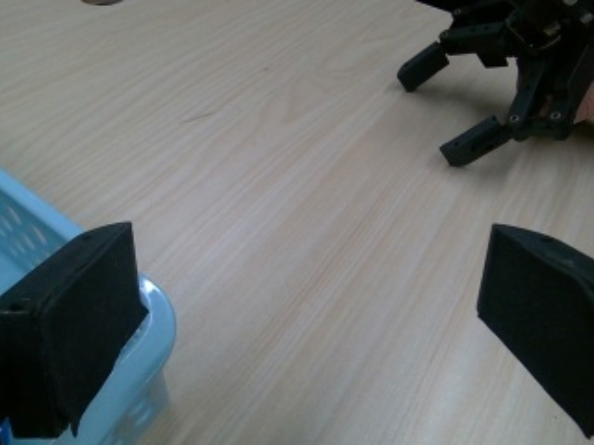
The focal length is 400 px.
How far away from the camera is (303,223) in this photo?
0.251m

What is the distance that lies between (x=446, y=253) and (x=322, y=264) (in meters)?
0.079

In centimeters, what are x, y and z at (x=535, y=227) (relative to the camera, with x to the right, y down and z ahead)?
(15.7, 0.3, 27.4)

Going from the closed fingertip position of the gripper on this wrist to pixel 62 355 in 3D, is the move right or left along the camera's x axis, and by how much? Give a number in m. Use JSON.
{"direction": "left", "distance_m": 0.041}

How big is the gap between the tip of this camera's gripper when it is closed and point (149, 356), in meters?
0.052

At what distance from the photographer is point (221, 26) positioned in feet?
1.313

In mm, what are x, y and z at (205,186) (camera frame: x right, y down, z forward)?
(-60, -24, 260)

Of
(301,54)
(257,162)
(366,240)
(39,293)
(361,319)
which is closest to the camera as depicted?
(39,293)

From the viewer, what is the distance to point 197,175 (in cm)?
26.6

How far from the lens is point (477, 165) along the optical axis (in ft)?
1.007

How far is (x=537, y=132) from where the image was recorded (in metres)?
0.266

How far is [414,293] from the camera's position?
0.751 ft

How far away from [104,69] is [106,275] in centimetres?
31.7

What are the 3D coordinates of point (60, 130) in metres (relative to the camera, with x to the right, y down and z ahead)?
(-0.169, -0.066, 0.277)

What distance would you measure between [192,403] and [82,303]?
128mm

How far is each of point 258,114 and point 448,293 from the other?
0.626 feet

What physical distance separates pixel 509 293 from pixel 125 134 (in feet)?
0.885

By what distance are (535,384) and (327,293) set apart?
0.363 ft

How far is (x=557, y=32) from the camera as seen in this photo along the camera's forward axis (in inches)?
10.47

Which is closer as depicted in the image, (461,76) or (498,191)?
(498,191)

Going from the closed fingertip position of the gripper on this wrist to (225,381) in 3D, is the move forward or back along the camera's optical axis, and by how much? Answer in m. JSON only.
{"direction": "forward", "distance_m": 0.071}

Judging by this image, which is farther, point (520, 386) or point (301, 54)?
point (301, 54)

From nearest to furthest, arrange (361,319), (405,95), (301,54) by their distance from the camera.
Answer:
(361,319), (405,95), (301,54)

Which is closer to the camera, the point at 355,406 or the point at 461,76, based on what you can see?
the point at 355,406

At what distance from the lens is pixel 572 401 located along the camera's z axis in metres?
0.072

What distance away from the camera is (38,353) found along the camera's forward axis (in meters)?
0.058

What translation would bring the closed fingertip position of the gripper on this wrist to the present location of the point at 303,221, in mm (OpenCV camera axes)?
(0, -8, 138)
